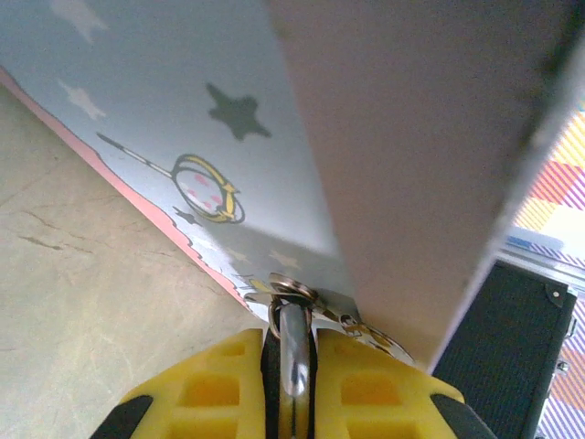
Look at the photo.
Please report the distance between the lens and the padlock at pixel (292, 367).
Around 63 millimeters.
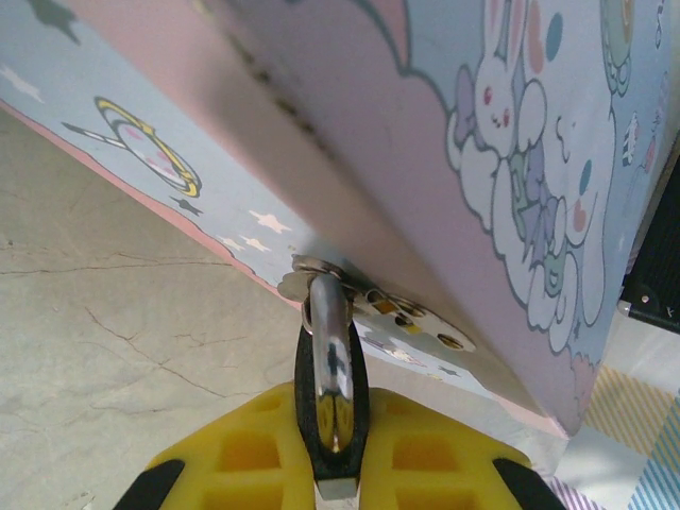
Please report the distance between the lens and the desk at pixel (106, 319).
Around 117 millimeters.
